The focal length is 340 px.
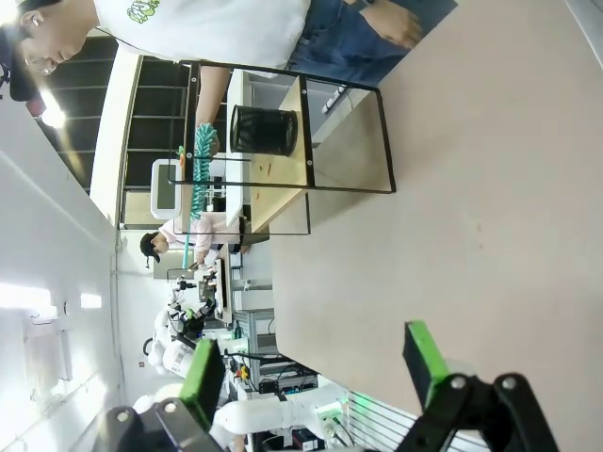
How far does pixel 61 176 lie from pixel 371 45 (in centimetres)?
355.5

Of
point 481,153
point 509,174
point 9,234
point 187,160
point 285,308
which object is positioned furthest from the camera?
point 9,234

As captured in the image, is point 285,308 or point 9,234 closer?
point 285,308

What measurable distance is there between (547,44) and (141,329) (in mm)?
6329

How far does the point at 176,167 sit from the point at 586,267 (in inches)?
30.17

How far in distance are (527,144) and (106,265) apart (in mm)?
5789

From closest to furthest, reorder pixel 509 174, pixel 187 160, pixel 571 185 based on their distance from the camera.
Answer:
pixel 571 185, pixel 509 174, pixel 187 160

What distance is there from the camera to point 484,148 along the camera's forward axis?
14.62 inches

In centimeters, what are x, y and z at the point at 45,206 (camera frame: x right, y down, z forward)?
(-246.9, -25.4, 260.1)

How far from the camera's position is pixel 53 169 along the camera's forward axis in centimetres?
271.2

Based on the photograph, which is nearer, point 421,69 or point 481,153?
point 481,153

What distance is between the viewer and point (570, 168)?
0.259 metres

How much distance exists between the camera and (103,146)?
4.894 meters

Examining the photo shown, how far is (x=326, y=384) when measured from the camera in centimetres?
110.2

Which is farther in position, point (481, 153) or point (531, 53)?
point (481, 153)

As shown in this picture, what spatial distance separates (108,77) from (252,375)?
5.403m

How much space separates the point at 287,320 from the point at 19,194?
254.0cm

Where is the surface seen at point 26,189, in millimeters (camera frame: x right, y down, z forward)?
(-2352, -371, 2199)

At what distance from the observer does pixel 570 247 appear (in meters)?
0.262

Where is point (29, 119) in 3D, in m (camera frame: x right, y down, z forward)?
(-2.300, -0.963, 2.077)

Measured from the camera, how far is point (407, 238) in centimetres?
52.7

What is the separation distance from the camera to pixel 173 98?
569.0cm

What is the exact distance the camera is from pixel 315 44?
705mm
